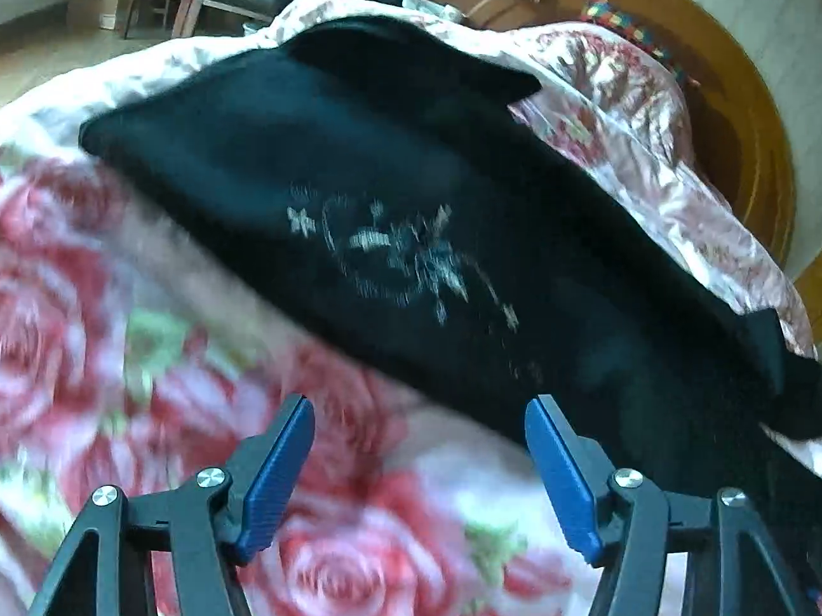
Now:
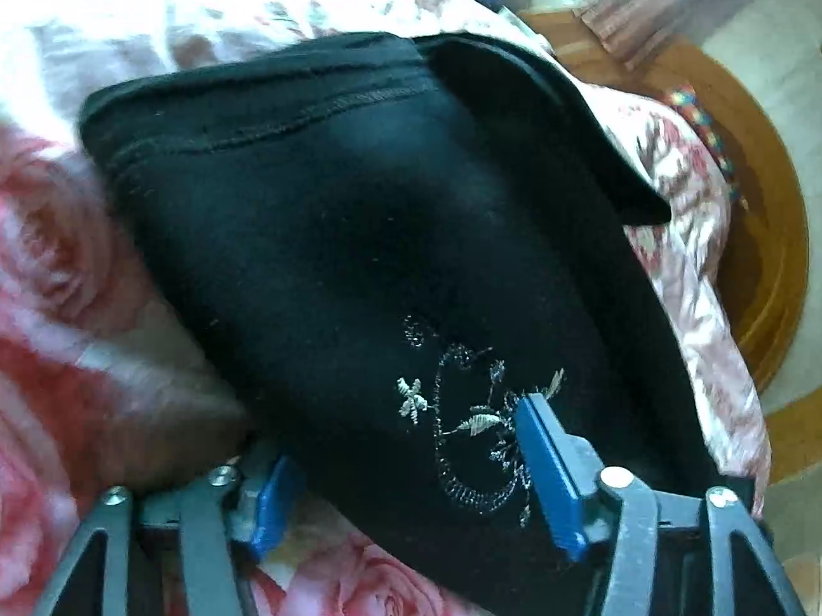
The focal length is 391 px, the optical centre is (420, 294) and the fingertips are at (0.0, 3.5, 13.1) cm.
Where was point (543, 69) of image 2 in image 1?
[384, 23]
